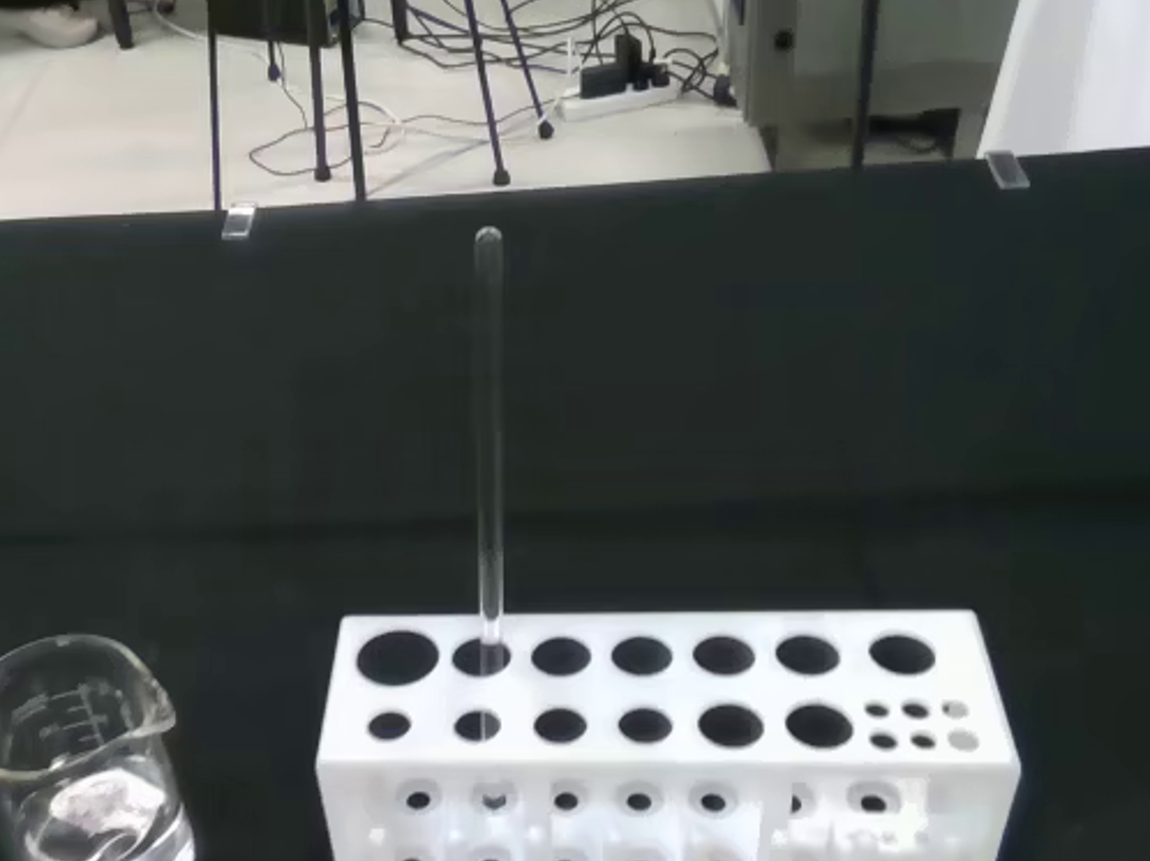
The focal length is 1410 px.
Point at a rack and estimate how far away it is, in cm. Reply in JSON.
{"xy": [673, 797], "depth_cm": 48.2}
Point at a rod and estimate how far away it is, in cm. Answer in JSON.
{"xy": [488, 430], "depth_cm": 46.7}
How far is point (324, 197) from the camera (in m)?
2.562
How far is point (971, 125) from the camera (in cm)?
239.1
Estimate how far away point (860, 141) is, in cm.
223.8
